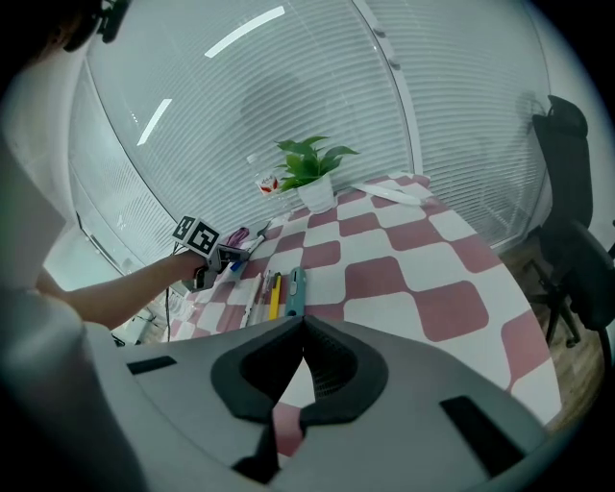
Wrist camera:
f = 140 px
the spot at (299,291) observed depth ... 226 millimetres
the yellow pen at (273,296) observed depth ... 248 millimetres
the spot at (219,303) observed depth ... 313 millimetres
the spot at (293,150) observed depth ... 296 millimetres
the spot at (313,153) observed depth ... 315 millimetres
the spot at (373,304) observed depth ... 172 millimetres
